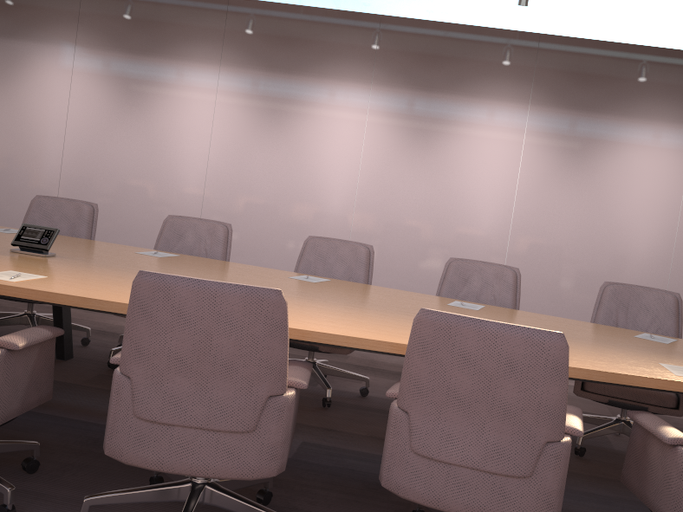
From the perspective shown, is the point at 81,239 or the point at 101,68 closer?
the point at 81,239

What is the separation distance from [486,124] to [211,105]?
278 centimetres

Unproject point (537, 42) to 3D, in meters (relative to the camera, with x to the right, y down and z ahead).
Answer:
(1.89, -2.05, 7.29)

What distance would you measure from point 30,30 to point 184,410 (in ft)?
22.6

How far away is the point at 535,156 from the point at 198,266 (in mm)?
4200

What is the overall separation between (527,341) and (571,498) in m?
1.65

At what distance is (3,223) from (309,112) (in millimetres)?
3471

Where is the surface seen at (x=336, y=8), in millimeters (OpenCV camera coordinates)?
(-48, -2561, 7908)

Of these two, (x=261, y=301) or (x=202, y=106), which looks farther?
(x=202, y=106)

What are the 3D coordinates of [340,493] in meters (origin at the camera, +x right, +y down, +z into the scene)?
(0.00, 1.01, 3.29)

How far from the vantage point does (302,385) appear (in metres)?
2.61

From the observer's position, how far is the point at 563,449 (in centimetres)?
239

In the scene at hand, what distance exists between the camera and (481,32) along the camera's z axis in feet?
24.2

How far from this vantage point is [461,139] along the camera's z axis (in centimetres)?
746

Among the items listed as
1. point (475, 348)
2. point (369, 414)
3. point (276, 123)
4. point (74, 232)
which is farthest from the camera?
point (276, 123)

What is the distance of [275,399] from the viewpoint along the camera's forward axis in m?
2.50

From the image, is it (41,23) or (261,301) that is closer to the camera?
(261,301)

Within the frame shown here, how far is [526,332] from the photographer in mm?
2278

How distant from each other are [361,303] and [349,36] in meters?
4.55

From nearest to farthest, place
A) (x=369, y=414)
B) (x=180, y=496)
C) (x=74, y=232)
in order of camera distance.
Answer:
1. (x=180, y=496)
2. (x=369, y=414)
3. (x=74, y=232)

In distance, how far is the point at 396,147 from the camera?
7.57 meters

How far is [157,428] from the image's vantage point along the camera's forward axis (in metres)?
2.45

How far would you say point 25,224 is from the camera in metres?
3.92
